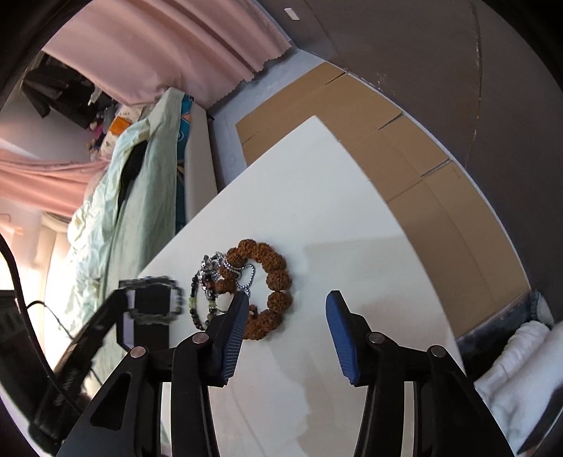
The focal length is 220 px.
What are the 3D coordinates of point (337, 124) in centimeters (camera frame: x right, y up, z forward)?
(20.4, 45.0, 72.9)

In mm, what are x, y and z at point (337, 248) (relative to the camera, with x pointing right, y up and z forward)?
(40, -5, 161)

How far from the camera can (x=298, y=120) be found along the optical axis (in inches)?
33.55

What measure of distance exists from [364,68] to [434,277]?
0.788 meters

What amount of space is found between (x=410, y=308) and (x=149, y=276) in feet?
1.294

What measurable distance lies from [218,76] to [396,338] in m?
1.612

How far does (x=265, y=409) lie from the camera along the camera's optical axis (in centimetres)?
15.6

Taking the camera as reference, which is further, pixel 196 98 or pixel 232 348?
pixel 196 98

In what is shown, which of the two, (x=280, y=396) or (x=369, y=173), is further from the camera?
(x=369, y=173)

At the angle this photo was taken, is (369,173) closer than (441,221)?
No

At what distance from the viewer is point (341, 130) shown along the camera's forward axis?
0.714 metres

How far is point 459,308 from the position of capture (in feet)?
1.274

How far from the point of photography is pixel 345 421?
0.117 m

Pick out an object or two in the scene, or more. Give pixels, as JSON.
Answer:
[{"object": "brown seed bracelet", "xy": [272, 278]}]

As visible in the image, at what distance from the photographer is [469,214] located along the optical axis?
0.421m

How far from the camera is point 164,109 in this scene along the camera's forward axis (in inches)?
31.83

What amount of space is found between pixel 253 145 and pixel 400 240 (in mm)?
991

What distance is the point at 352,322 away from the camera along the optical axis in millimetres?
82
